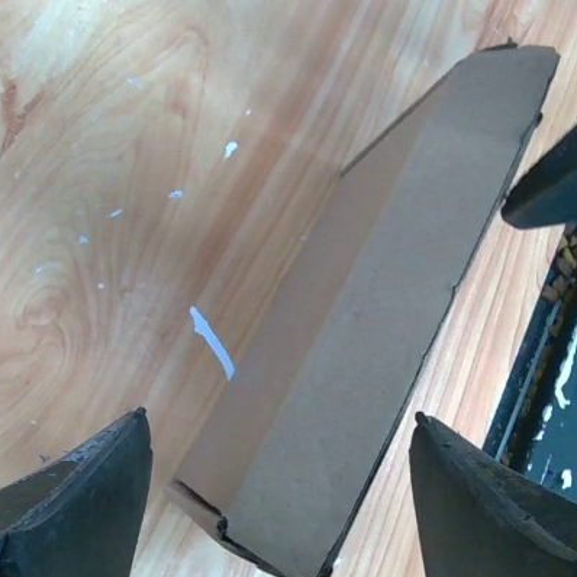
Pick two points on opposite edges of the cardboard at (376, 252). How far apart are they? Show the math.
True size ≈ 12.3 cm
Endpoints: (238, 555), (465, 59)
Size in pixels = √((465 - 238)² + (555 - 59)²) = 545 px
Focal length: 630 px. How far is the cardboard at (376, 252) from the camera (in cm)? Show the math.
Depth = focal length × true size / size in pixels = 630 × 12.3 / 545 = 14.2 cm
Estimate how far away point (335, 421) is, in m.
0.130
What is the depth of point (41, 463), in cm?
19.4
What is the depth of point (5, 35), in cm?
19.9
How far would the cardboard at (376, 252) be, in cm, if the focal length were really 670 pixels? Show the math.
Depth = focal length × true size / size in pixels = 670 × 12.3 / 545 = 15.1 cm
